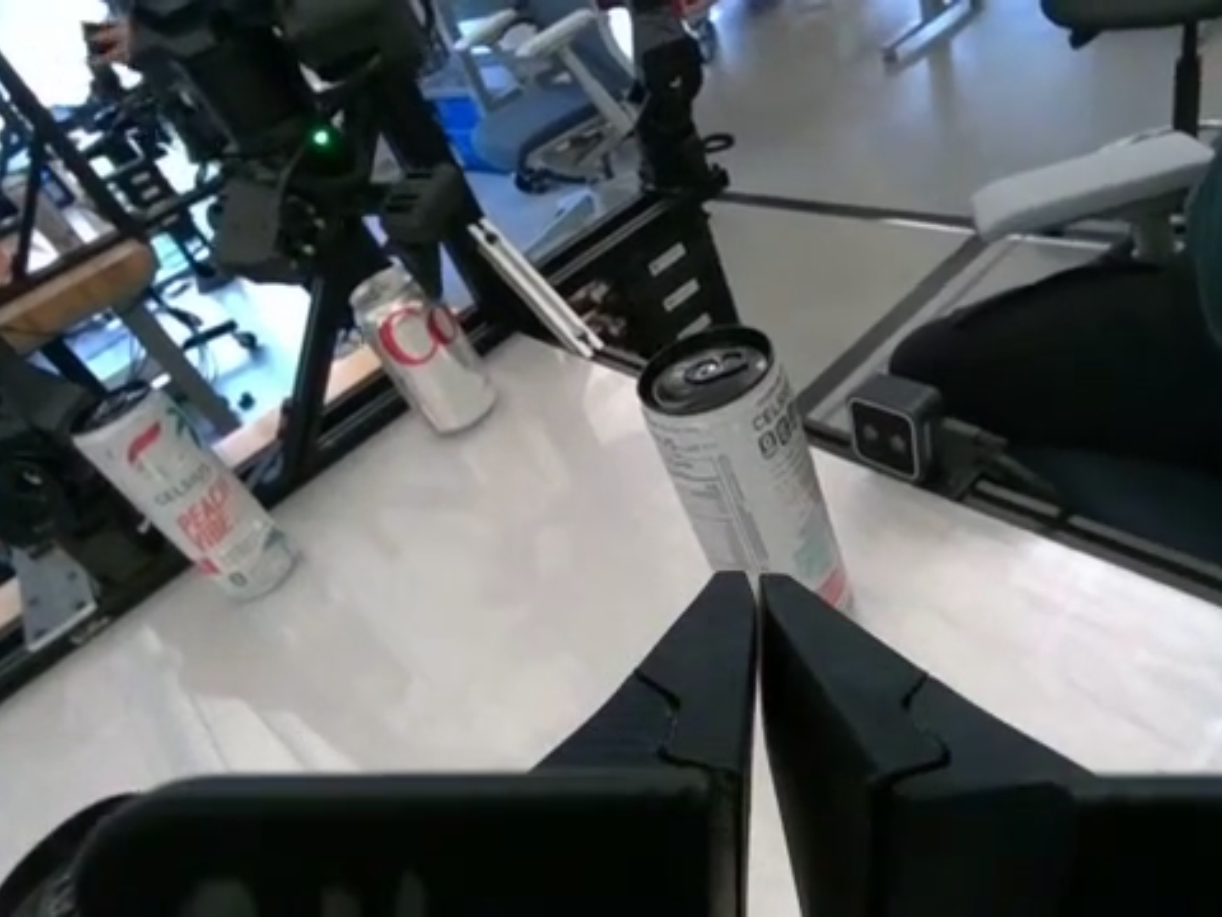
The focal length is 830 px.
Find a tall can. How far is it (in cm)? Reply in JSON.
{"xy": [138, 444], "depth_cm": 50.2}
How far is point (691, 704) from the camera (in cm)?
6.9
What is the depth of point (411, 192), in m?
0.523
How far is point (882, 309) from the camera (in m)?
2.254
